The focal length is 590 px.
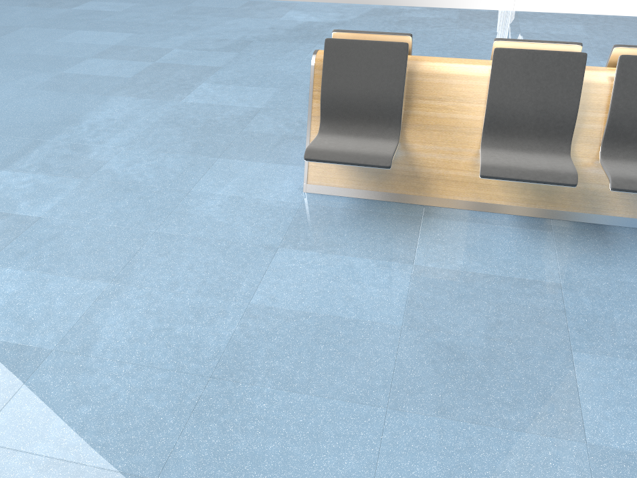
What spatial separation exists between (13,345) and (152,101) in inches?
119

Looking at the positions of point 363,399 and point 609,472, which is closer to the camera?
point 609,472

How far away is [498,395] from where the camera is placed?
236 cm

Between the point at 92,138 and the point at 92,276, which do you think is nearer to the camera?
the point at 92,276

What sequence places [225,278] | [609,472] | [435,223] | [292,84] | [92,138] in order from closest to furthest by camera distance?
1. [609,472]
2. [225,278]
3. [435,223]
4. [92,138]
5. [292,84]

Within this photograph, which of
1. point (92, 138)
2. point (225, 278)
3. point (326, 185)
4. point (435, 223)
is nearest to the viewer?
point (225, 278)

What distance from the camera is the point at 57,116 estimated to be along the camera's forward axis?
490 centimetres

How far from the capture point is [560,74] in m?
3.24

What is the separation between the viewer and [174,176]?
3.98 metres

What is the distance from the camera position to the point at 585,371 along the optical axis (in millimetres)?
2465

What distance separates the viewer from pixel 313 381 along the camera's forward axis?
96.1 inches

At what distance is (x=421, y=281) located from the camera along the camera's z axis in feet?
9.81

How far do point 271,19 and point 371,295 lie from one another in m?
5.62

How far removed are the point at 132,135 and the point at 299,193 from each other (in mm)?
1601

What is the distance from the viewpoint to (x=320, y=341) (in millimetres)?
2639

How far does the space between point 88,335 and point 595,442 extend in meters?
2.15

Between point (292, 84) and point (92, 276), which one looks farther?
point (292, 84)

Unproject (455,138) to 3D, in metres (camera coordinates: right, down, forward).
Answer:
(0.81, -0.59, 3.50)

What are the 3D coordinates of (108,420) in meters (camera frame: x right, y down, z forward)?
(-0.81, 0.70, 2.29)

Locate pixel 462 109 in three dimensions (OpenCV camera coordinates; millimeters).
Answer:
(840, -754, 3455)

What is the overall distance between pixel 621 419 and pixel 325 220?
6.07 ft

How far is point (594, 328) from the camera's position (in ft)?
8.80

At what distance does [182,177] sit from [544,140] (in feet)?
7.49
